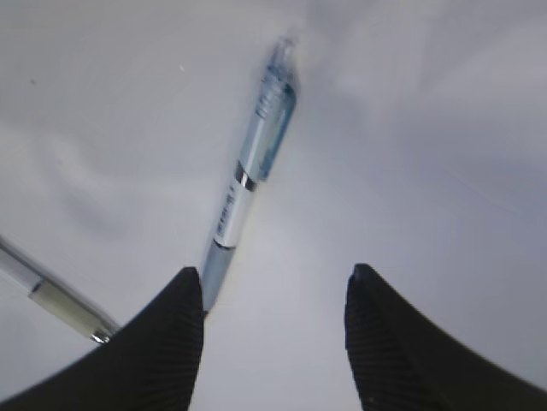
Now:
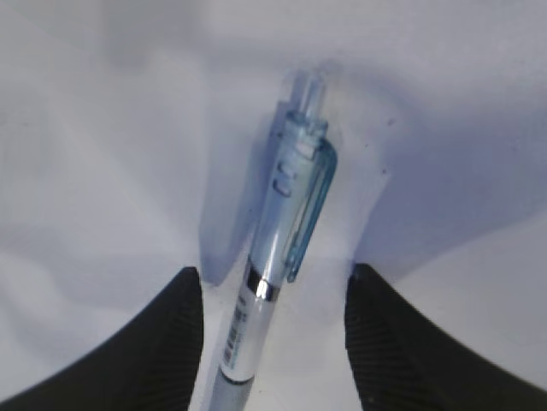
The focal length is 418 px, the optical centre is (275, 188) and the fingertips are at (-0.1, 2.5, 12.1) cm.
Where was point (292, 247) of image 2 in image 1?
[265, 159]
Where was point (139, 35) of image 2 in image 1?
out of view
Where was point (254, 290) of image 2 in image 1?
[239, 181]
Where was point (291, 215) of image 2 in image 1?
[266, 132]
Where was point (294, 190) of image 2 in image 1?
[269, 115]
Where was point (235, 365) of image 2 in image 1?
[224, 234]
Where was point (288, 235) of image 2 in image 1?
[263, 148]
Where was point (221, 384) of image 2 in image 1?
[214, 250]
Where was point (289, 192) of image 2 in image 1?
[266, 116]
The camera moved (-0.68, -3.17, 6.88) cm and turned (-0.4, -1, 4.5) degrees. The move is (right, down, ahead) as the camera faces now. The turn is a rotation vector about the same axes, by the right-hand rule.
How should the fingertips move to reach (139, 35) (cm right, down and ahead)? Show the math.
Same point in image 1: out of view, so can't triangulate
Depth by eye ≈ 10.3 cm
Right of the camera = (x - centre x) · depth / focal length = (139 - 275) · 10.3 / 418 = -3.4 cm
Down from the camera = (y - centre y) · depth / focal length = (35 - 188) · 10.3 / 418 = -3.8 cm
From the fingertips = (right, down, depth) - fingertips = (-3.4, -3.8, 10.3) - (-0.1, 2.5, 12.1) = (-3.3, -6.3, -1.8) cm
Between the fingers? no
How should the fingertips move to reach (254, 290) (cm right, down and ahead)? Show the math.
Same point in image 1: (239, 181)
Lens distortion: small
With the camera's turn undone = (239, 181) rotated by (0.4, 1, -4.5) degrees = (246, 181)
Shift in y = 181 - 290 = -109 px
Pixels from centre = 181 - 188 = -7 px
Depth = (focal length · move down - pixels from centre · move ahead) / shift = (418 · (-3.17) - (-7) · 6.88) / (-109) = (-1325.06 - (-48.16)) / (-109) = -1276.9 / (-109) = 11.7 cm
Right of the camera = (x - centre x) · depth / focal length = (254 - 275) · 11.7 / 418 = -0.6 cm
Down from the camera = (y - centre y) · depth / focal length = (290 - 188) · 11.7 / 418 = 2.9 cm
From the fingertips = (right, down, depth) - fingertips = (-0.6, 2.9, 11.7) - (-0.1, 2.5, 12.1) = (-0.5, 0.4, -0.4) cm
Between the fingers? yes
